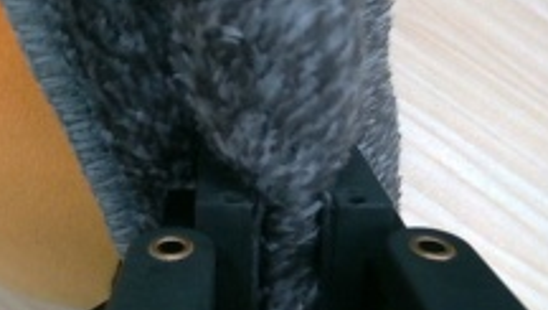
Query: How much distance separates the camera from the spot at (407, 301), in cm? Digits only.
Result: 6.6
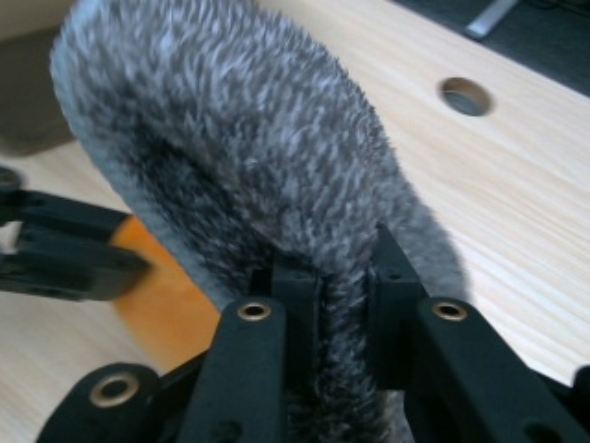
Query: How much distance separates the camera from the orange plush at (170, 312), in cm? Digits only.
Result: 13.0
